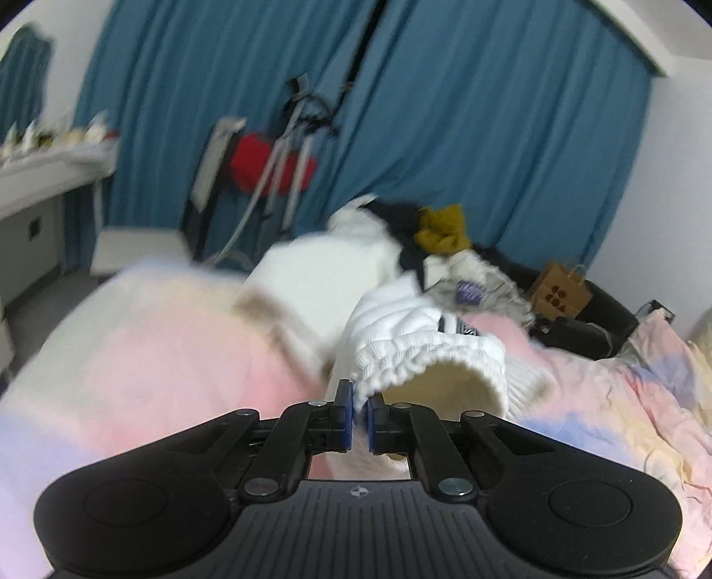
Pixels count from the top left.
[request] Give a pixel on the mustard garment, and its distance along the optical axis in feet.
[reply] (443, 227), 4ft
